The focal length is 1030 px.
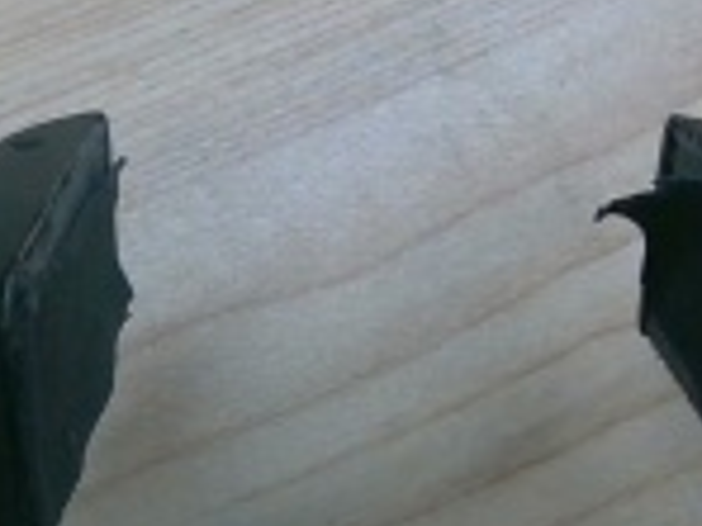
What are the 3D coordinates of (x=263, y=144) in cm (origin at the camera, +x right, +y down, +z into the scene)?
(-1.1, -1.5, 12.9)

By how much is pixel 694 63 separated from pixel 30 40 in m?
0.088

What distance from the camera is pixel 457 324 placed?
0.400 ft

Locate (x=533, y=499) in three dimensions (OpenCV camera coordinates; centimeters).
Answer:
(2.0, 2.6, 11.5)

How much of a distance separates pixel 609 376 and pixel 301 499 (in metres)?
0.038

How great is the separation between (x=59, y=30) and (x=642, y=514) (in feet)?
0.304

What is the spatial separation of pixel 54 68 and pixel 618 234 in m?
0.074

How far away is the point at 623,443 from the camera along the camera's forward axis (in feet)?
0.387

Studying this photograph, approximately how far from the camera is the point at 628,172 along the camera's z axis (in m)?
0.130

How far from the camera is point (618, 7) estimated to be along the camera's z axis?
0.140 meters

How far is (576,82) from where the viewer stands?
13.5cm

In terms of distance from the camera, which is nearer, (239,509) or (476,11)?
(239,509)

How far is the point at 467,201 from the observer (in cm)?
12.8

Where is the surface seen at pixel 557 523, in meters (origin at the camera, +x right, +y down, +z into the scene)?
(0.022, 0.028, 0.114)

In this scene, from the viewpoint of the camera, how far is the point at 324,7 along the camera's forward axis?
13.7cm

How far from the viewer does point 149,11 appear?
0.135 meters

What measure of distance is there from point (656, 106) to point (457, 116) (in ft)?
0.086

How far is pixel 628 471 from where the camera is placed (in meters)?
0.117
